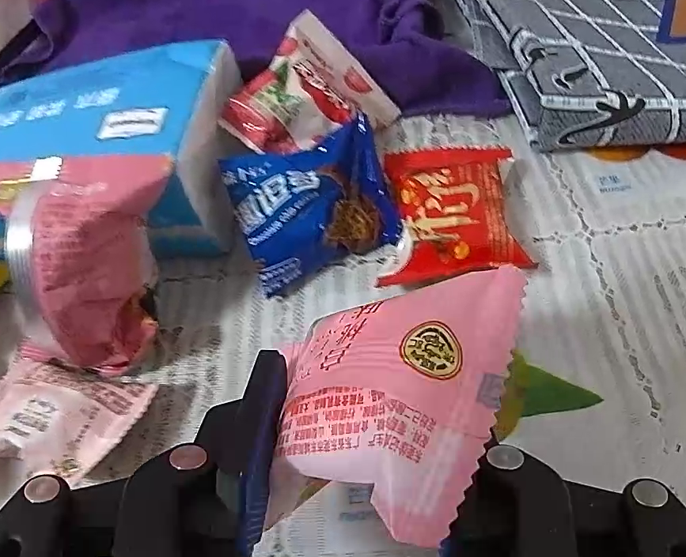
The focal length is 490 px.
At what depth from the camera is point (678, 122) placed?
0.604 feet

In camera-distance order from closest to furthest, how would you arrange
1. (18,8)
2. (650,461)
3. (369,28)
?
(650,461) → (369,28) → (18,8)

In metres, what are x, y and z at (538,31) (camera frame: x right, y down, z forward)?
(0.095, -0.118, 0.199)

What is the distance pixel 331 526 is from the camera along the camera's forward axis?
13.2 centimetres

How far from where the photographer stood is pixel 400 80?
0.714ft

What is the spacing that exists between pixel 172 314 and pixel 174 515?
0.417ft

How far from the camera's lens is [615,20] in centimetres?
23.6

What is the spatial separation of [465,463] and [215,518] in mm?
42

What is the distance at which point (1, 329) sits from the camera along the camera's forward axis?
0.187m

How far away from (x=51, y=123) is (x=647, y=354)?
250 millimetres

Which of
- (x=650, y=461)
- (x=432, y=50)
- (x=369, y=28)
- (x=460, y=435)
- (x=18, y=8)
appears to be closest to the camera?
(x=460, y=435)

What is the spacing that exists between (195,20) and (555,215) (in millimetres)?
297

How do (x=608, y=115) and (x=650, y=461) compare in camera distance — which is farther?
(x=608, y=115)

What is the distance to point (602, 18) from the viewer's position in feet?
0.765

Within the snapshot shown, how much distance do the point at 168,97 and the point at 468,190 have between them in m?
0.118

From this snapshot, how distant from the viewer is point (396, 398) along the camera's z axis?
8.0 cm

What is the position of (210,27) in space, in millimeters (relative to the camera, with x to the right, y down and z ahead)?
(-98, -182, 313)

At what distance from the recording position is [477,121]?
227 millimetres

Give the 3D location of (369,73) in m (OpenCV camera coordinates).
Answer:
(0.012, -0.096, 0.215)

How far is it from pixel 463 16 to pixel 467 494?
30.8cm

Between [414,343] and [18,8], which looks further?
[18,8]

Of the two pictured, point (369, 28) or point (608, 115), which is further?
point (369, 28)

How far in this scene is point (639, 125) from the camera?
0.608 feet
